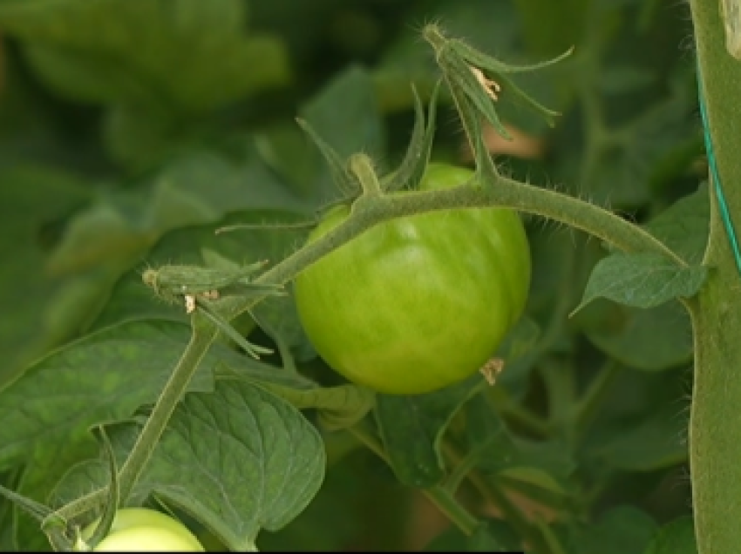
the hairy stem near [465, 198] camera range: 515 mm
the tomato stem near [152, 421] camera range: 491 mm
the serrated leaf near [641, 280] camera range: 514 mm
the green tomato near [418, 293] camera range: 543 mm
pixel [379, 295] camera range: 542 mm
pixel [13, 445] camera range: 603 mm
